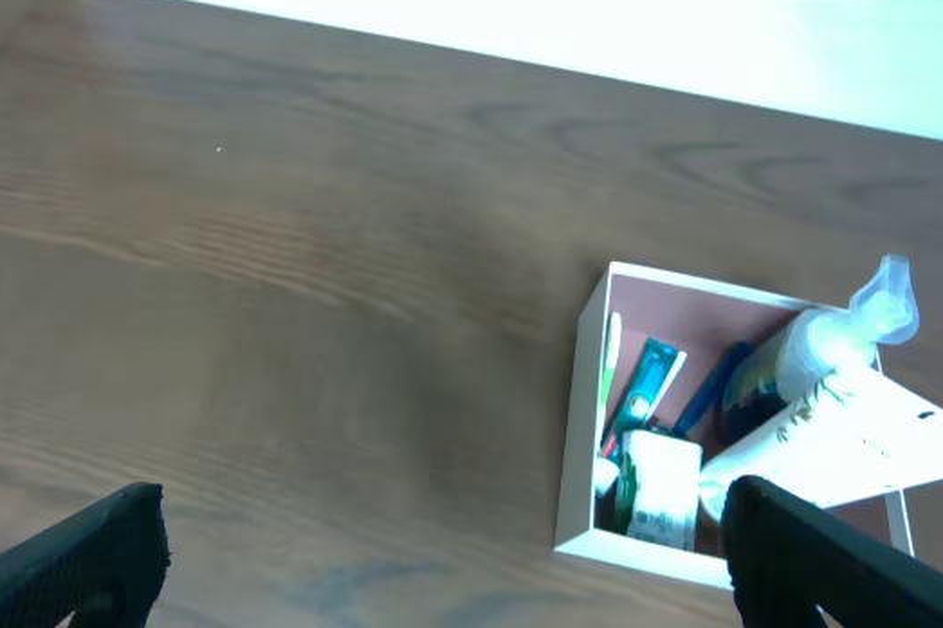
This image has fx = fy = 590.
[request] How far is it from the fingertips to the white Pantene tube? (in centimetres) Tell me briefly.
[reply] Looks like 28.3 cm.
